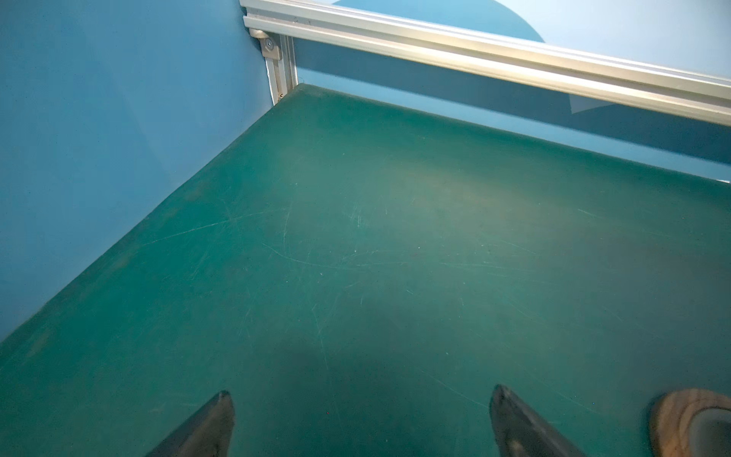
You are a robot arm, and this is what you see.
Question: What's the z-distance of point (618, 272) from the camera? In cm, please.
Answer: Roughly 22.0 cm.

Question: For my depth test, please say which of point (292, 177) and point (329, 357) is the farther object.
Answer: Point (292, 177) is further away.

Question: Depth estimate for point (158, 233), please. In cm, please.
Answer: Depth: 20.9 cm.

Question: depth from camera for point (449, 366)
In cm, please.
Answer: I'd say 16.4 cm.

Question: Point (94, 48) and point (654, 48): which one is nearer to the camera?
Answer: Point (94, 48) is closest.

